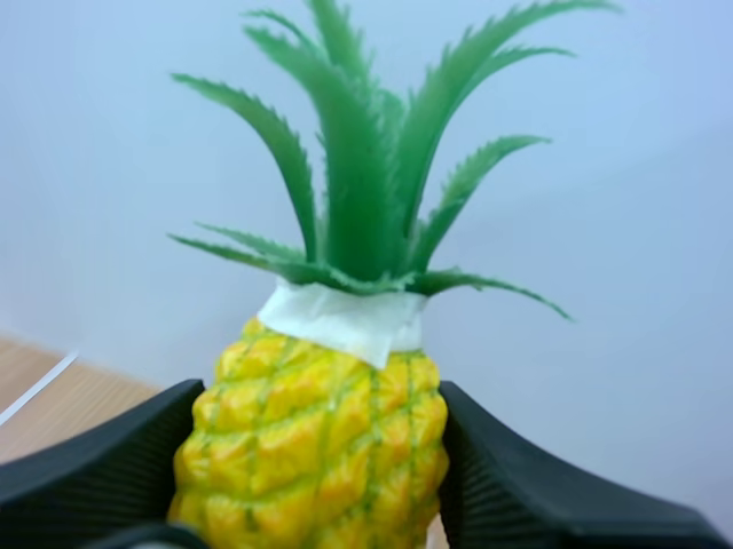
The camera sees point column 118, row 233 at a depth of 37 centimetres.
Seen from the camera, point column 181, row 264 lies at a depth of 37 centimetres.
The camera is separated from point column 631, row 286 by 27 centimetres.
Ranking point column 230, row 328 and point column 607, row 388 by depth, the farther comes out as point column 230, row 328.
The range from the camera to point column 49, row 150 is 34 centimetres.
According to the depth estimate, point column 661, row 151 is 22 centimetres from the camera.
